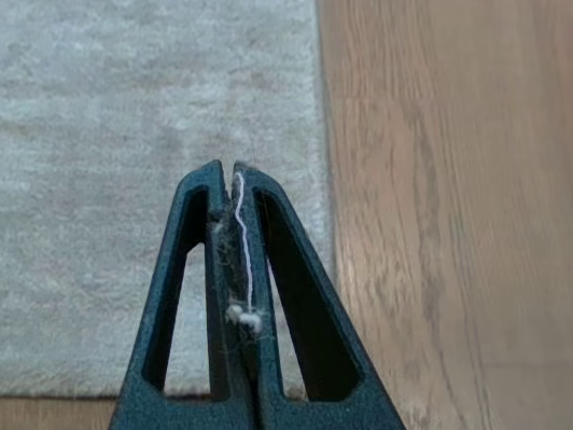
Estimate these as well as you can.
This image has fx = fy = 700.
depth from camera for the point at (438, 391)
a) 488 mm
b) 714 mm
b) 714 mm
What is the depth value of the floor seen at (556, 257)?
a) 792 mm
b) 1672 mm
a) 792 mm
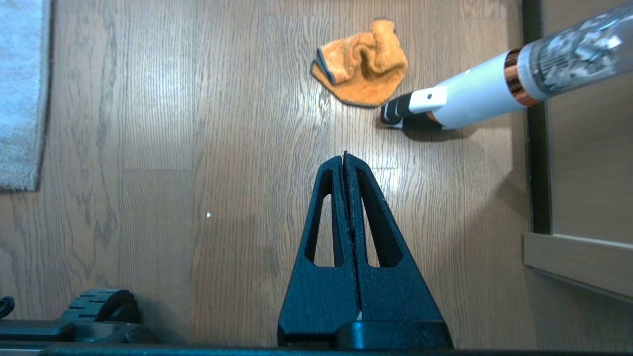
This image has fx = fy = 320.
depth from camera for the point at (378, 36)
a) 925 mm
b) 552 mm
b) 552 mm
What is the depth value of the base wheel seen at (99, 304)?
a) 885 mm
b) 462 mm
b) 462 mm
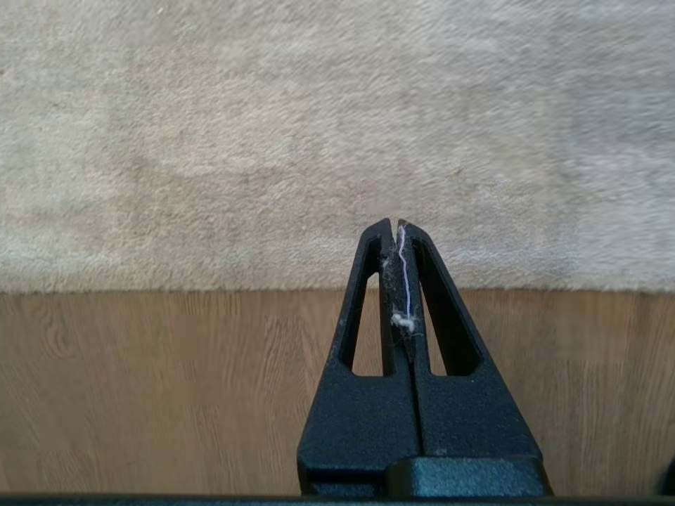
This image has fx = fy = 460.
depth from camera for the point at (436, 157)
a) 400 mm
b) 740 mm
a) 400 mm
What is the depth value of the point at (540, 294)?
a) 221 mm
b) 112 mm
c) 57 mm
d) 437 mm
d) 437 mm
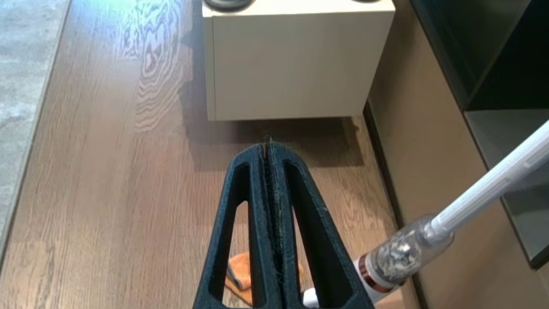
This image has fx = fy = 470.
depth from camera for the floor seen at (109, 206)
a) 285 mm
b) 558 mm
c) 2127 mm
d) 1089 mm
d) 1089 mm
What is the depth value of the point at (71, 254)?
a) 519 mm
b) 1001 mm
b) 1001 mm
